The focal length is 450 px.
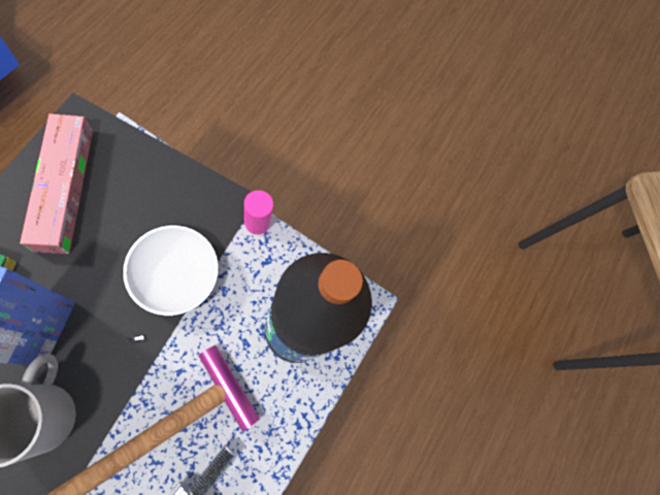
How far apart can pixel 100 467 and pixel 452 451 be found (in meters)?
1.022

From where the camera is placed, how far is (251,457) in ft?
1.843

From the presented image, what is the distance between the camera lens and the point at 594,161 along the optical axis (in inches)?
65.20

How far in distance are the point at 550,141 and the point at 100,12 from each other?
1629mm

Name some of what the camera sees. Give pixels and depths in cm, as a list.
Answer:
- mug (15, 420): 51.9 cm
- bottle (317, 307): 35.2 cm
- bowl (170, 270): 60.6 cm

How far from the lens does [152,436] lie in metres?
0.524

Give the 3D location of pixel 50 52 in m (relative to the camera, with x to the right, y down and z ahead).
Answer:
(-0.923, -0.644, 1.409)

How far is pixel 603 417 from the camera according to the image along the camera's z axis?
4.530 ft

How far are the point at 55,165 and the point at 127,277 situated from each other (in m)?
0.188

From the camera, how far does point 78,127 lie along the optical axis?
1.990 ft

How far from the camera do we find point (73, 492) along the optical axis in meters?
0.492

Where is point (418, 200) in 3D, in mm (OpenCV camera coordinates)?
(283, -153, 1486)

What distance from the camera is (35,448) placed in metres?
0.449

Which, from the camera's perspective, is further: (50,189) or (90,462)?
(50,189)

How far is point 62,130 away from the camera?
1.971 feet

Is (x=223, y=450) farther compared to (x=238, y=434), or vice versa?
(x=238, y=434)

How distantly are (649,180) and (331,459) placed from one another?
40.34 inches
